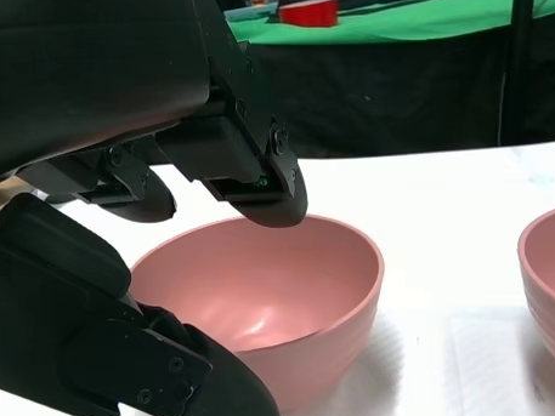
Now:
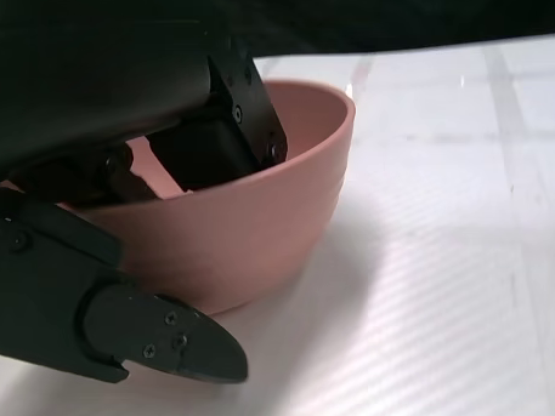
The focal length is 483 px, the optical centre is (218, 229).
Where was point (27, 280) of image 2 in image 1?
on the gripper
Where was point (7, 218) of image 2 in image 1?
on the gripper
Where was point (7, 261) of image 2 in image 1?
on the gripper
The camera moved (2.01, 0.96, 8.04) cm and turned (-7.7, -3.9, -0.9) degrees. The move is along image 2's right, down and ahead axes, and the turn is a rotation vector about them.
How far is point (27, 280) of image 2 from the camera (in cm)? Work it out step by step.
Match in image 1: it moves with the camera, so can't triangulate
Depth by eye ≈ 8.6 cm
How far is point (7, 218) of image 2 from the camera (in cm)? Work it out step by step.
Match in image 1: it moves with the camera, so can't triangulate
Depth by eye ≈ 8.6 cm
